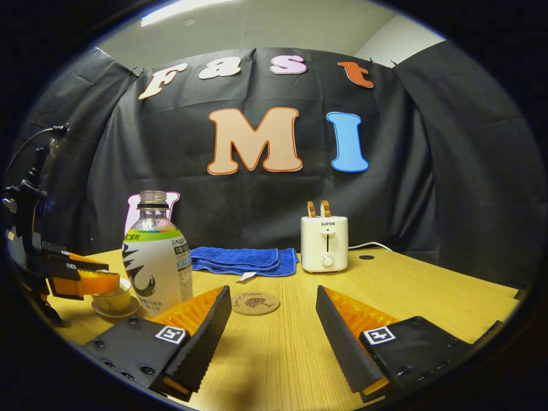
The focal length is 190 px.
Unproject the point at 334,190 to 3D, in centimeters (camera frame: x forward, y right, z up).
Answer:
(79.8, 27.7, 7.9)

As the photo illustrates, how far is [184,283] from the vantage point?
0.141 meters

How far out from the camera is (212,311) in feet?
0.326

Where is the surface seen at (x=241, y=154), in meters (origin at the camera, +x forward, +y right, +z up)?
(0.733, -0.135, 0.240)

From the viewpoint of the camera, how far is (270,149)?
74.3 centimetres

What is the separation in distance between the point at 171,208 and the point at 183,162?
0.801ft

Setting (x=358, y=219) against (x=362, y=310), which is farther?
(x=358, y=219)

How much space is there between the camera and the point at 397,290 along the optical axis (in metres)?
0.320

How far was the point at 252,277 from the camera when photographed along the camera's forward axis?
47.9cm

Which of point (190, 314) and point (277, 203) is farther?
point (277, 203)

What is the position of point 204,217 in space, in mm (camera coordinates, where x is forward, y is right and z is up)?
(778, -311, -58)

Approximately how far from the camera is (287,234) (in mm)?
790

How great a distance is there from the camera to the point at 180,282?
13.6 cm

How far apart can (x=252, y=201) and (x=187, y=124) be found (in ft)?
1.768

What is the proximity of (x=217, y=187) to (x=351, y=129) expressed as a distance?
0.715 meters

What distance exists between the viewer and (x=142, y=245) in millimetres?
117

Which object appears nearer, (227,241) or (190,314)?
(190,314)

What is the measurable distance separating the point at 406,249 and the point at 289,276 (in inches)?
31.30

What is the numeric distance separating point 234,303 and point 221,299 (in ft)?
0.776

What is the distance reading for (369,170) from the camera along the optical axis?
0.792 meters

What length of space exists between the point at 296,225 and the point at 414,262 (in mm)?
532
